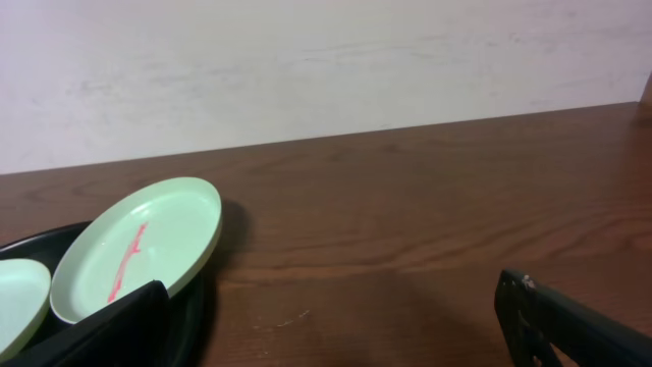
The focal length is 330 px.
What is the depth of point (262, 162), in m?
0.56
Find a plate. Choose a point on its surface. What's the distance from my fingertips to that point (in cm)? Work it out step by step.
Where the fingertips would meet: pixel (322, 303), depth: about 9.5 cm
Plate: pixel (148, 243), depth: about 36.3 cm
Ahead = object depth - fingertip depth = 36.3 - 9.5 = 26.8 cm
Right of the fingertips: about -19.3 cm
Down from the fingertips: about 3.2 cm
Total distance = sqrt(ahead^2 + right^2 + down^2) = sqrt(26.8^2 + (-19.3)^2 + 3.2^2) = 33.2 cm
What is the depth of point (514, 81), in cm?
57.9
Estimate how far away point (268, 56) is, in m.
0.55
